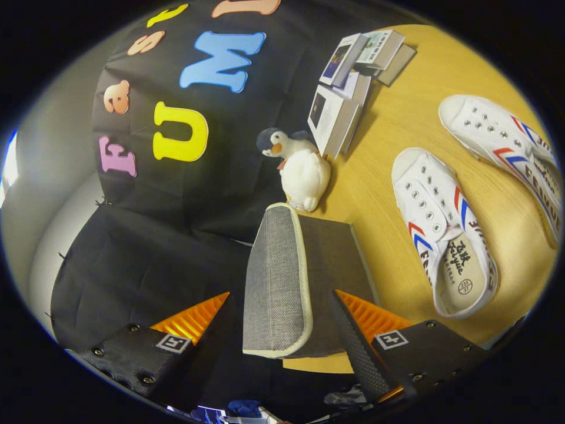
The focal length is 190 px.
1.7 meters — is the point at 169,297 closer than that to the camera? yes
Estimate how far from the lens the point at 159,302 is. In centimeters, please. I'd say 72.3 centimeters.
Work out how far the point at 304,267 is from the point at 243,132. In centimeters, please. Roughly 75.4 centimeters in a straight line.
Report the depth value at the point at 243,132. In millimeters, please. I'd estimate 768 millimeters.
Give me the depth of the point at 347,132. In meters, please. The depth is 0.378 meters.
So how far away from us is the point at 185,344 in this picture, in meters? Maybe 0.058 meters.
